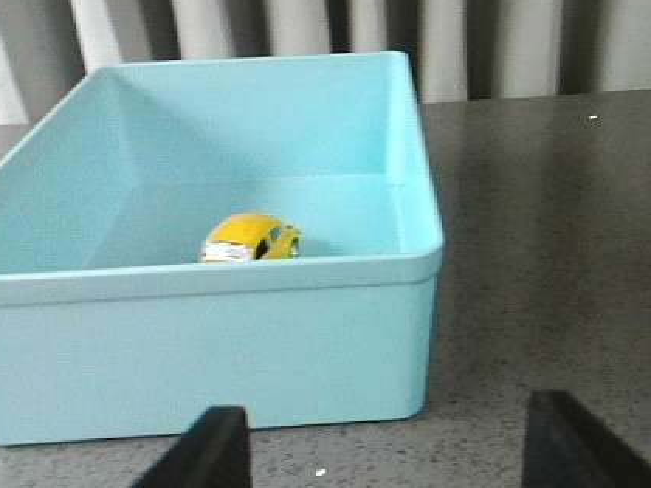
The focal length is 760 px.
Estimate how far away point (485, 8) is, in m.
0.750
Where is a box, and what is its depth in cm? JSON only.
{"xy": [219, 352], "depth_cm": 34.0}
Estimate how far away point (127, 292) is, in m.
0.318
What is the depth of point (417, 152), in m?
0.417
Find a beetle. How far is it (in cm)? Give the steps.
Location: (250, 237)
Edge pixels: (207, 238), (300, 234)
Size in the image = √((300 - 207)² + (238 - 234)²) = 93 px
Actual size ≈ 6.2 cm
Depth = focal length × actual size / size in the image = 760 × 6.2 / 93 = 50.7 cm
